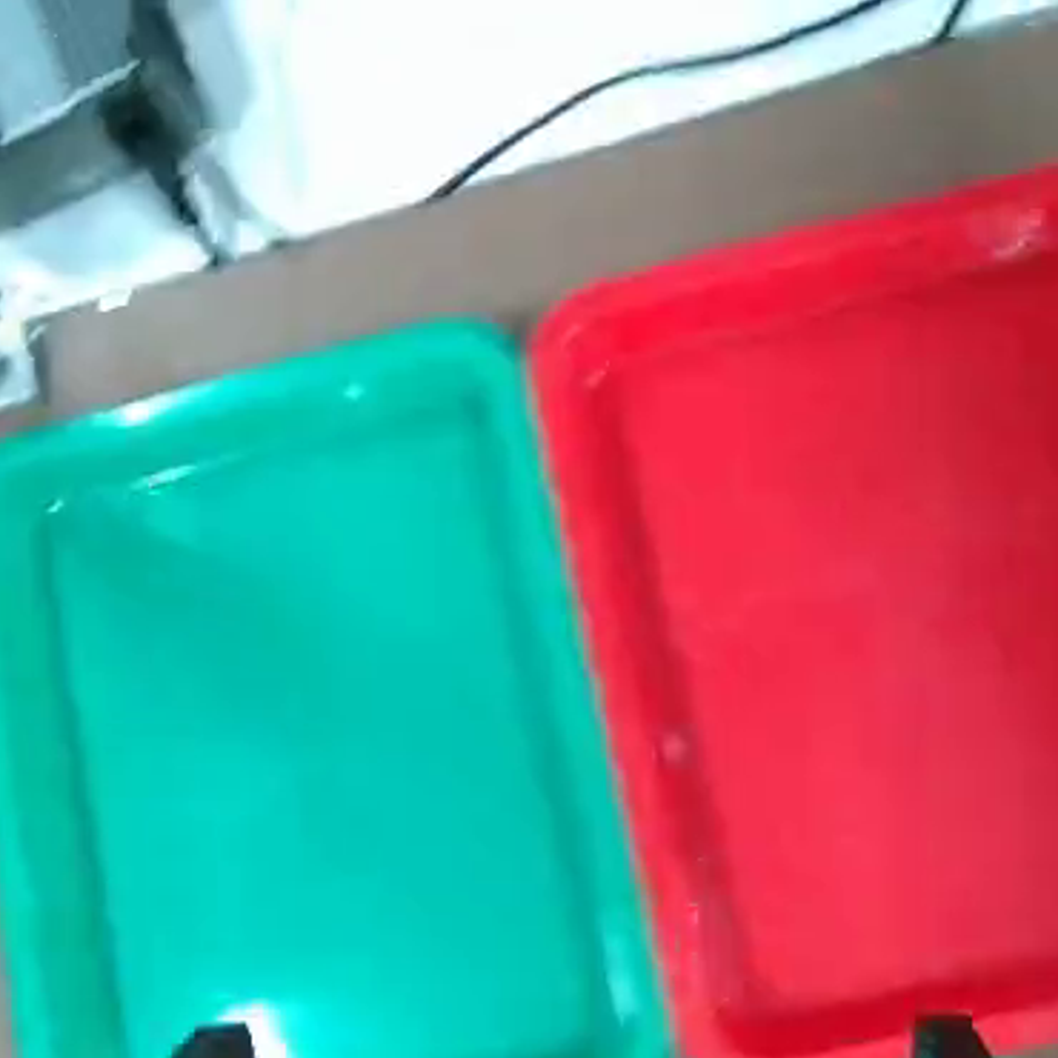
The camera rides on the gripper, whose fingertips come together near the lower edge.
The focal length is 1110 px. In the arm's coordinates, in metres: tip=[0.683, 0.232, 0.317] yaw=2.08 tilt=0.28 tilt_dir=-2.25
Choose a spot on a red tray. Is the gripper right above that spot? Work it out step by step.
Red tray: pixel (967, 730)
Where the gripper would land: (716, 871)
Offset right in the picture ≈ 0.104 m
Offset up in the picture ≈ 0.057 m
Picture right, in the arm's axes = (cos(yaw), sin(yaw)) = (cos(2.08), sin(2.08)) = (-0.487, 0.873)
Picture up, in the arm's axes = (-sin(yaw), cos(yaw)) = (-0.873, -0.487)
Move = offset right × picture right + offset up × picture up = 0.104 × (-0.487, 0.873) + 0.057 × (-0.873, -0.487) = (-0.100, 0.063) m
Goal = tip + move = (0.683, 0.232) + (-0.100, 0.063) = (0.583, 0.295) m
Length of the move = √((-0.100)² + 0.063²) = 0.118 m
Lined up (within 0.02 m)? 0.118 ≥ 0.02, so no
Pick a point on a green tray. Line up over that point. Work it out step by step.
Green tray: pixel (293, 759)
Where the gripper would land: (716, 871)
Offset right in the picture ≈ -0.183 m
Offset up in the picture ≈ 0.048 m
Picture right, in the arm's axes = (cos(yaw), sin(yaw)) = (cos(2.08), sin(2.08)) = (-0.487, 0.873)
Picture up, in the arm's axes = (-sin(yaw), cos(yaw)) = (-0.873, -0.487)
Move = offset right × picture right + offset up × picture up = -0.183 × (-0.487, 0.873) + 0.048 × (-0.873, -0.487) = (0.047, -0.183) m
Goal = tip + move = (0.683, 0.232) + (0.047, -0.183) = (0.730, 0.049) m
Length of the move = √(0.047² + (-0.183)²) = 0.189 m
Lined up before moving (within 0.02 m)? 0.189 ≥ 0.02, so no
